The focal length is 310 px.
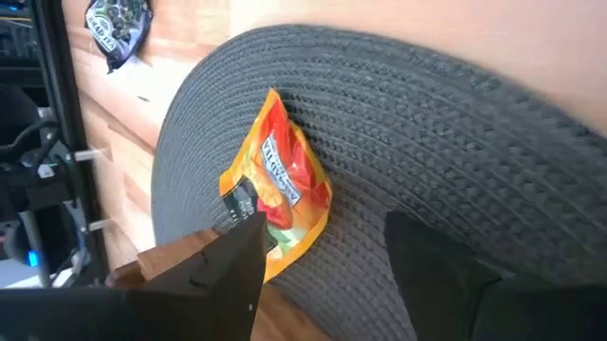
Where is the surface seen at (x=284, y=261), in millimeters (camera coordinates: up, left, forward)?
(-41, 8, 142)

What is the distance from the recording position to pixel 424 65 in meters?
0.092

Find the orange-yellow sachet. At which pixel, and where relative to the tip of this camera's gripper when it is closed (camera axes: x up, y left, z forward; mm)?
[274,185], offset (13, 21, 20)

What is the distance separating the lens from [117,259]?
0.443 meters

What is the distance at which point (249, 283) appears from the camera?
80 millimetres

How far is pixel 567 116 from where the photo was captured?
7.2cm

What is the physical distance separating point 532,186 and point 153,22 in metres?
0.230

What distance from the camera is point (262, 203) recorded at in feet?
0.458

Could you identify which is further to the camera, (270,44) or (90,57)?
(90,57)

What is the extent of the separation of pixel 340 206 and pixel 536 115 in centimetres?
7.2

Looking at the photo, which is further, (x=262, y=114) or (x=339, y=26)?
(x=262, y=114)

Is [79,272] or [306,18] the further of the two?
[79,272]

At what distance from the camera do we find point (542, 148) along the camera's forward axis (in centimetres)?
7.6

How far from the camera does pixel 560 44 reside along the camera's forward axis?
0.072 meters

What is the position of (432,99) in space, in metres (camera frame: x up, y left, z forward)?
(0.022, -0.039, 0.092)

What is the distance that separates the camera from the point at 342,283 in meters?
0.135

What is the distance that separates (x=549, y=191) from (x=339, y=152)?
66mm

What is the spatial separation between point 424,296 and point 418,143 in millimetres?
45
